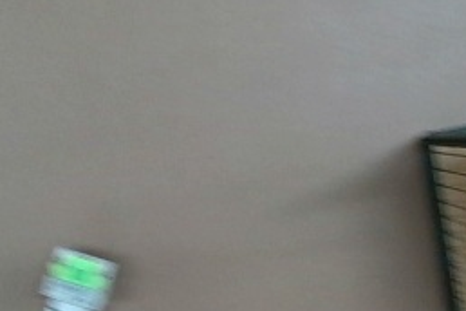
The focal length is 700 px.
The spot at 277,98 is 0 mm above the table.
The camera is 548 mm above the table.
